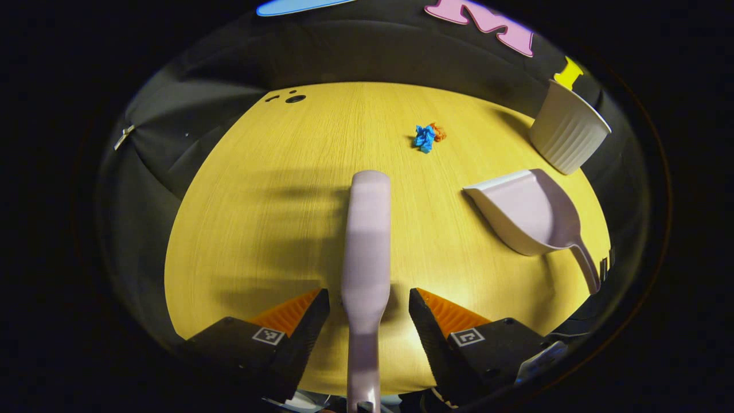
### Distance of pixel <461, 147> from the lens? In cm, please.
28.0 cm

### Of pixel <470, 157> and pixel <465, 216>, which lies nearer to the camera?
pixel <465, 216>

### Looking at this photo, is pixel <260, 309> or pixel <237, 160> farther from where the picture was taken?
pixel <237, 160>

